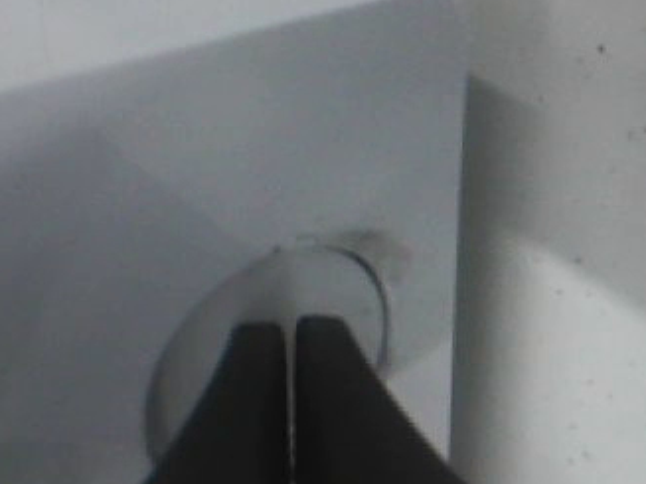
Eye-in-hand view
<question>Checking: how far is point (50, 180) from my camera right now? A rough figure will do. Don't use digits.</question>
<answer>four inches</answer>
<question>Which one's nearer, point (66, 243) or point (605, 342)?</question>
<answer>point (66, 243)</answer>
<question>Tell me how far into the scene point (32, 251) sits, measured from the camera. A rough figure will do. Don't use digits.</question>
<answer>four inches</answer>
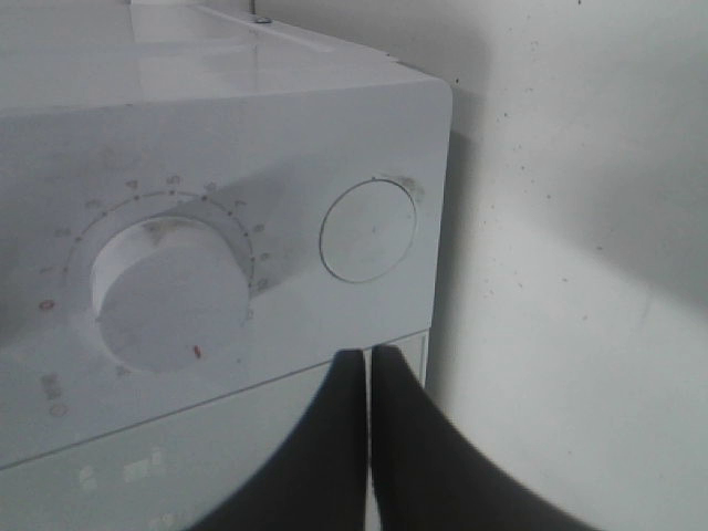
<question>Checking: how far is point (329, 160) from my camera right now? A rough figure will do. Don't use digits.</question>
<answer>six inches</answer>
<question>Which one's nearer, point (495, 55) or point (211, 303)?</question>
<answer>point (211, 303)</answer>
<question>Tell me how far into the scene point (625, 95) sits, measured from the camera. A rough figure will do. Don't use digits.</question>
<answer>five inches</answer>
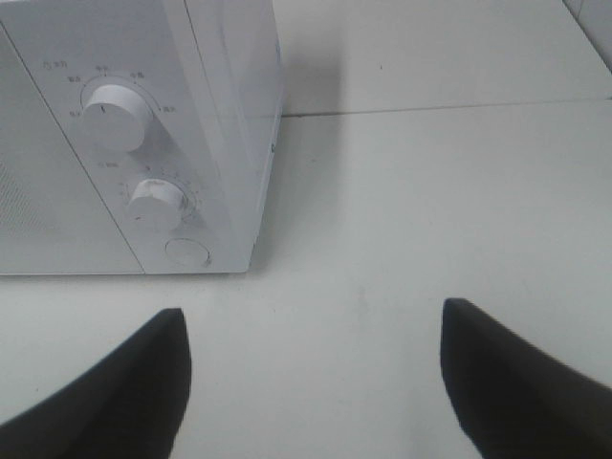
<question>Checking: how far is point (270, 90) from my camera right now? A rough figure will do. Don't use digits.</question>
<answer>twenty inches</answer>
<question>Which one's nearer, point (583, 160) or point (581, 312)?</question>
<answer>point (581, 312)</answer>
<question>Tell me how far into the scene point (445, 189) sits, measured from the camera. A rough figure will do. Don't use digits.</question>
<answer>nineteen inches</answer>
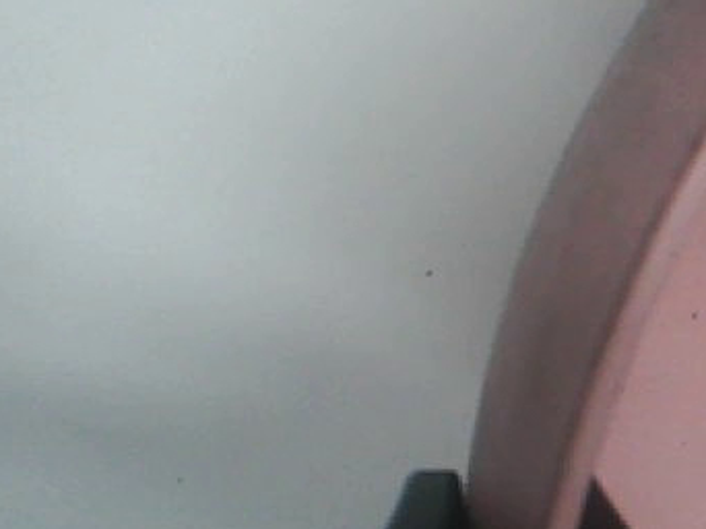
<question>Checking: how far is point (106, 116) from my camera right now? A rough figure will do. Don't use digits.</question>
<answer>eight inches</answer>
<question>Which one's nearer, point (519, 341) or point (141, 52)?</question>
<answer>point (519, 341)</answer>
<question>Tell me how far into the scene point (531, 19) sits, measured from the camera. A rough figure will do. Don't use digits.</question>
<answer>nine inches</answer>
